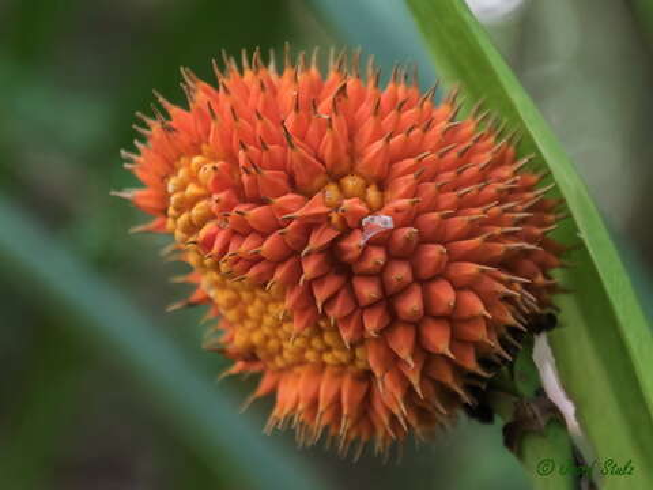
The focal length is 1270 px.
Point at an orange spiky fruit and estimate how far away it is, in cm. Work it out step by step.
Location: (347, 238)
Edge pixels: (159, 100), (502, 361)
Span in the image = √((502 − 159)² + (361 − 100)²) = 431 px
Actual span ≈ 6.8 cm
Distance = focal length × actual span / span in the image = 1270 × 6.8 / 431 = 20.0 cm
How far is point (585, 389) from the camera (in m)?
0.220
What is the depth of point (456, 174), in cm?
19.8
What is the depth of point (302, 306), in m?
0.200
